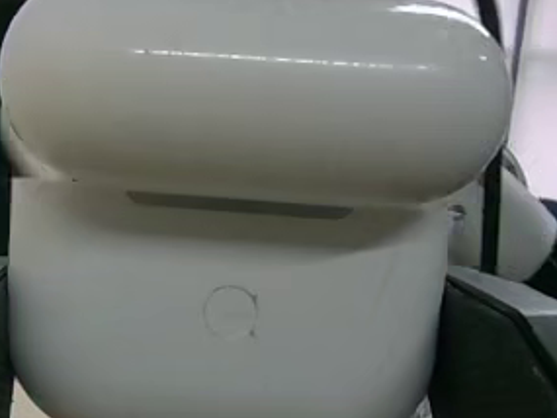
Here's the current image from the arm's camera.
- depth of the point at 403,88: 7.6 cm
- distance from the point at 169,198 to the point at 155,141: 0.9 cm
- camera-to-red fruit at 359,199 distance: red fruit not found
